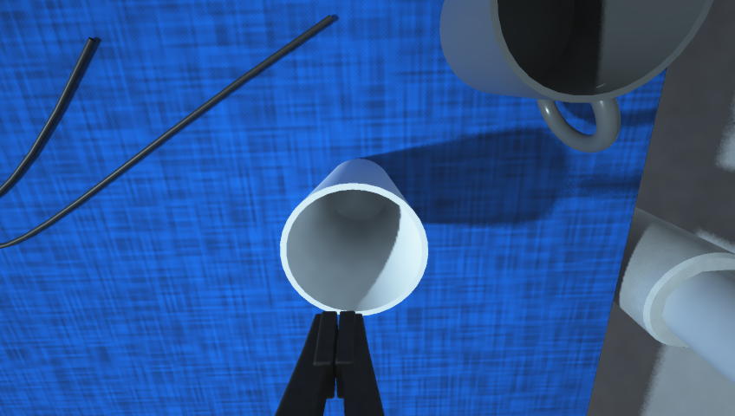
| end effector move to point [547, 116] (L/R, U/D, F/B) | 0.126 metres right, then 0.060 metres up, then 0.121 metres forward |
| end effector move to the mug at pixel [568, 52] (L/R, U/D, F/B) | 0.141 metres right, then 0.097 metres up, then 0.139 metres forward |
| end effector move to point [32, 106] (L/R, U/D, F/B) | 0.224 metres left, then 0.063 metres up, then 0.155 metres forward |
